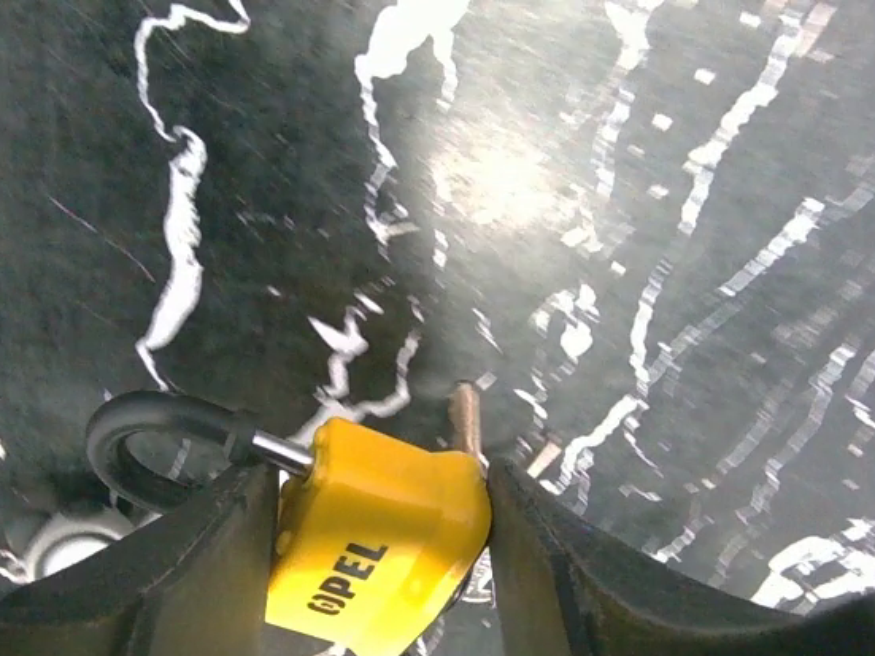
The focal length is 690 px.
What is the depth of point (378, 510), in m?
0.126
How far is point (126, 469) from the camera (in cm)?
14.0
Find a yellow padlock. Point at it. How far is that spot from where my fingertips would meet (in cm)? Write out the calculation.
Where the fingertips would meet: at (380, 469), depth: about 14.9 cm
Yellow padlock: at (386, 512), depth: about 12.7 cm
Forward = object depth - fingertip depth = 12.7 - 14.9 = -2.2 cm
Right of the fingertips: about 0.2 cm
Down from the fingertips: about 0.5 cm
Distance = sqrt(forward^2 + right^2 + down^2) = sqrt((-2.2)^2 + 0.2^2 + 0.5^2) = 2.3 cm
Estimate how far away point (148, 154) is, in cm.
12.3
